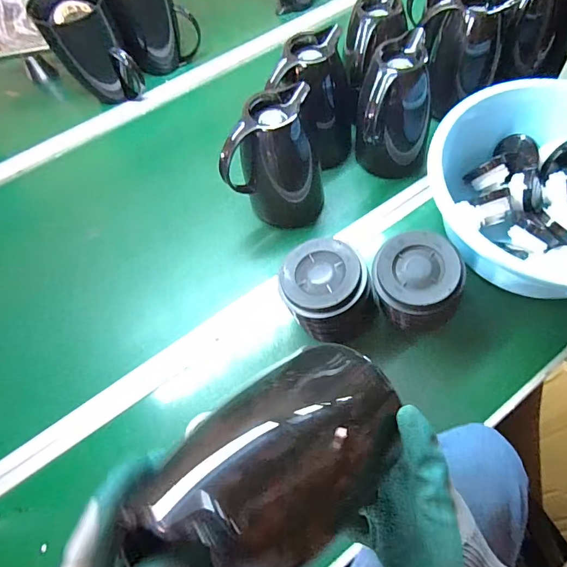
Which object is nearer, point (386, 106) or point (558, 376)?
point (558, 376)

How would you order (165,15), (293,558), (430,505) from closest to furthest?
(293,558) < (430,505) < (165,15)

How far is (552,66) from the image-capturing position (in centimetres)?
81.5

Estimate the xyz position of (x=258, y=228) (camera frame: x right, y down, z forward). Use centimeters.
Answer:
(-3.6, -9.4, 72.5)

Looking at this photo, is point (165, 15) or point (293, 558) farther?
point (165, 15)

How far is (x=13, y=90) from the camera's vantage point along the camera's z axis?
106.5cm

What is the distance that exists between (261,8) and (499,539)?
1.125m

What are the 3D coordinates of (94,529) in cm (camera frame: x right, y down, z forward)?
(-10.2, 13.7, 24.3)

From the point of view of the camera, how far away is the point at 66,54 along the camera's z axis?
33.32 inches

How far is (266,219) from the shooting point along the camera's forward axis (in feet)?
2.355

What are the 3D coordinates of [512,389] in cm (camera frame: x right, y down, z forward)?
(33.8, 15.6, 56.7)

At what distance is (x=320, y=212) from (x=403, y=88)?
0.775ft

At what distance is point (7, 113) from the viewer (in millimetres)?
1081

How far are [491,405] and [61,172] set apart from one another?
893 millimetres

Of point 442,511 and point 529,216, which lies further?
point 529,216

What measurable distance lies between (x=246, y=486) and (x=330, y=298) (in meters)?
0.318

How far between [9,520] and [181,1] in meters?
0.949

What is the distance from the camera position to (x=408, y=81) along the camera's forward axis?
620mm

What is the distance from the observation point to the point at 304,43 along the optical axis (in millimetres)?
659

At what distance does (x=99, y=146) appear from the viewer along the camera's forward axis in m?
0.901

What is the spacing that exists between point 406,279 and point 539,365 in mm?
244

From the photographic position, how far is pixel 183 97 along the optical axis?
0.951m

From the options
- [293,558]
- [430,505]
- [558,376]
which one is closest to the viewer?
[293,558]
